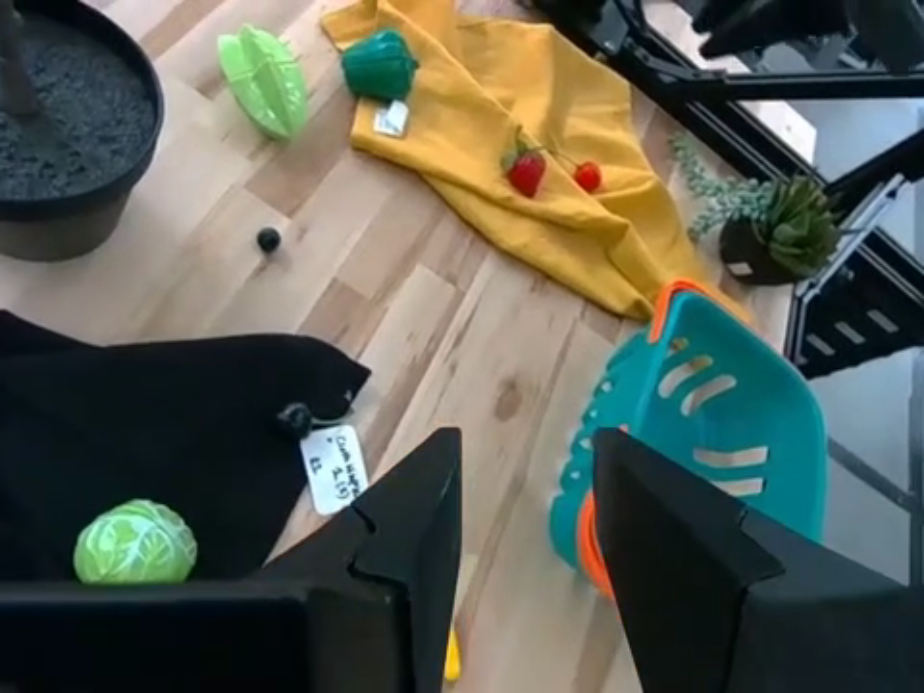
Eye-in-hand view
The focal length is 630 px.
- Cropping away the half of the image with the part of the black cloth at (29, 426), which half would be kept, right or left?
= right
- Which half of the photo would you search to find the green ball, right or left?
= left
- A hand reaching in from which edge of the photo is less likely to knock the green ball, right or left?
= right
